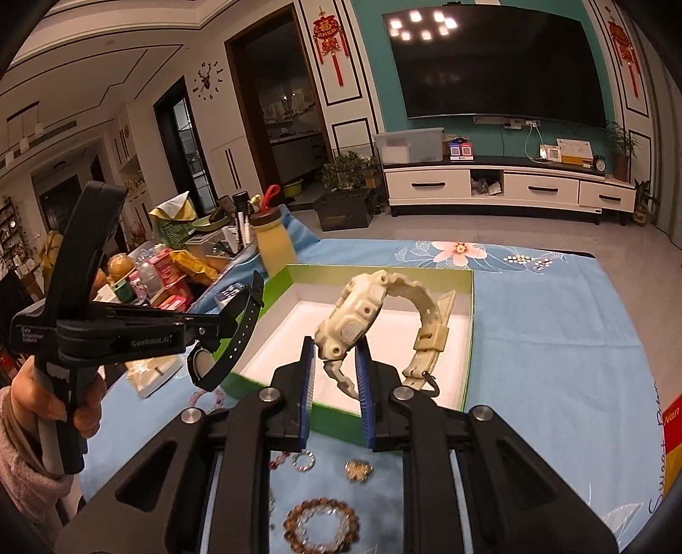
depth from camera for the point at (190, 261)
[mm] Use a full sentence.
The distance between the lens and the point at (190, 261) is 505 mm.

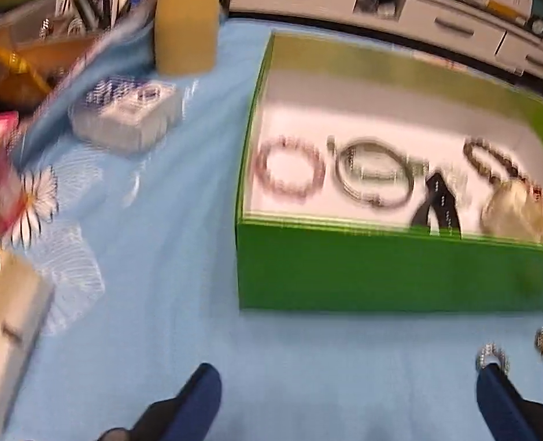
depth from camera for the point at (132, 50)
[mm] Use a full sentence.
The distance between the lens and the point at (132, 50) is 301 mm.

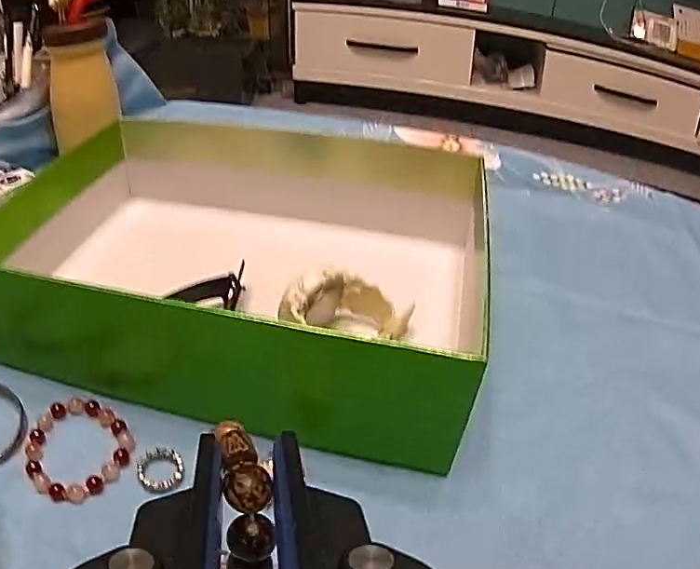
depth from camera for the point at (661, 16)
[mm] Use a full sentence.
The distance between the lens and the point at (661, 16) is 1730 mm.

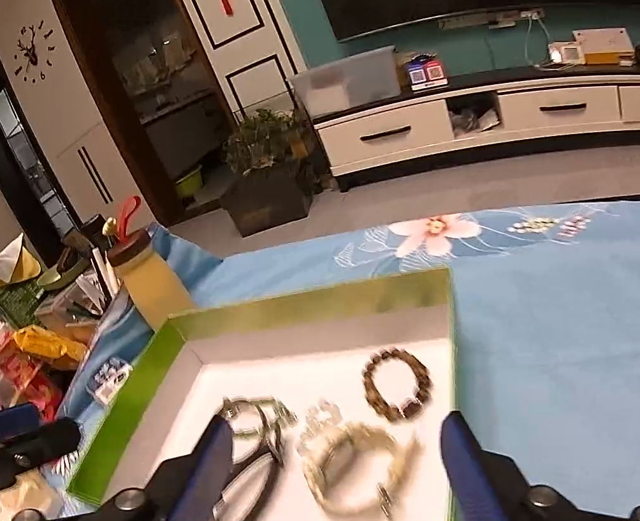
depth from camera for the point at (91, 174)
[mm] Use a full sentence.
The distance between the lens and the point at (91, 174) is 2561 mm.

